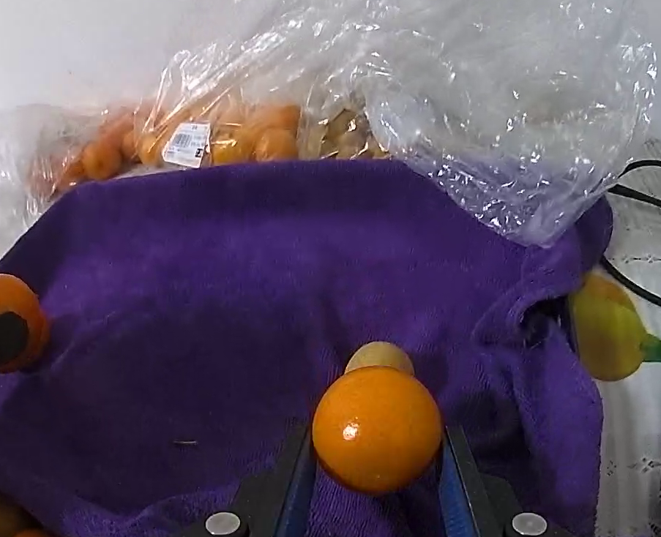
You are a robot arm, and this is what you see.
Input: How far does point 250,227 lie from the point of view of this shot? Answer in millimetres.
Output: Its depth is about 265 millimetres.
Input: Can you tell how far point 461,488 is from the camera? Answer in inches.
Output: Close to 3.3 inches.
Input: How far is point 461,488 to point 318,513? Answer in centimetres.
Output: 6.1 centimetres
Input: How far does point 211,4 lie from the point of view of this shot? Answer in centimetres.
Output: Somewhere near 35.8 centimetres.
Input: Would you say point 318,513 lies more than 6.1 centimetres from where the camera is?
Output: Yes
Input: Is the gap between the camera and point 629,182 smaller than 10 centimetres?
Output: No
